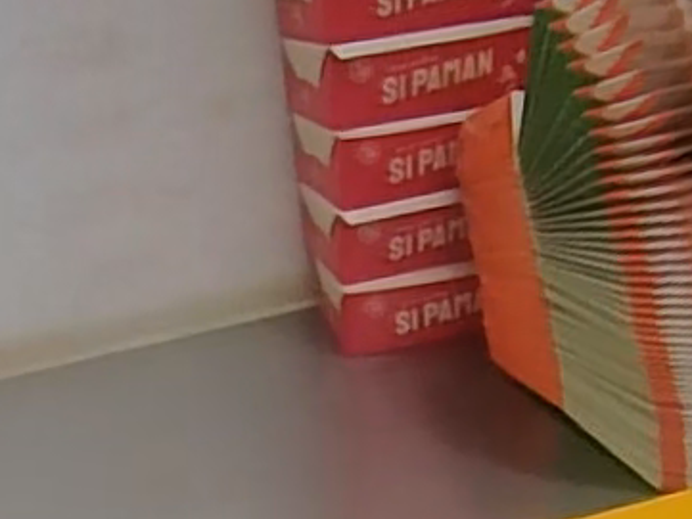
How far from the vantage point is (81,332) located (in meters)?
0.99

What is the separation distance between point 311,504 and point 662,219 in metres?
0.59

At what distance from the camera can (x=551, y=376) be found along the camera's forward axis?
0.85m

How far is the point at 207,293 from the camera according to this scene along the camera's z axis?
1013 mm

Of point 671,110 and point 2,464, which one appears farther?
point 2,464

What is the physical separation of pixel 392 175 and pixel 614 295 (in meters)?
0.24

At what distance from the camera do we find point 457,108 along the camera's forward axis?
3.007 feet

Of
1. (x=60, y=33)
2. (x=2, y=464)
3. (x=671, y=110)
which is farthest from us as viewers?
(x=2, y=464)

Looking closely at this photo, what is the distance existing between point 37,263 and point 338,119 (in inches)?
11.23

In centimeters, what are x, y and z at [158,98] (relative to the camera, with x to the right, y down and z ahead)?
(-15.7, -13.4, 96.5)

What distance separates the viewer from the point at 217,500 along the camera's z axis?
3.876 ft

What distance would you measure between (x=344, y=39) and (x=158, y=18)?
0.18m

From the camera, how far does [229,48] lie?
0.96 m

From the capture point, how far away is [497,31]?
2.972 ft

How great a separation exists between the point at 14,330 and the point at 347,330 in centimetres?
28.3

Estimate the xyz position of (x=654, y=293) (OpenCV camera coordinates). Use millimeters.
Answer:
(184, 21, 701)

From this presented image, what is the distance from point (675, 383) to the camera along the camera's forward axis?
712 millimetres

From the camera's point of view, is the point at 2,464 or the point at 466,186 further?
the point at 2,464

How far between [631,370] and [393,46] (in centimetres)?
30.5

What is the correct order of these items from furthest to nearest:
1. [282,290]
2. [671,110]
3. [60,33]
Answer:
1. [282,290]
2. [60,33]
3. [671,110]

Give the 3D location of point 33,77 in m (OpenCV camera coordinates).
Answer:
(-0.251, -0.146, 0.926)

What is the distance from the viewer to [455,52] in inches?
35.44
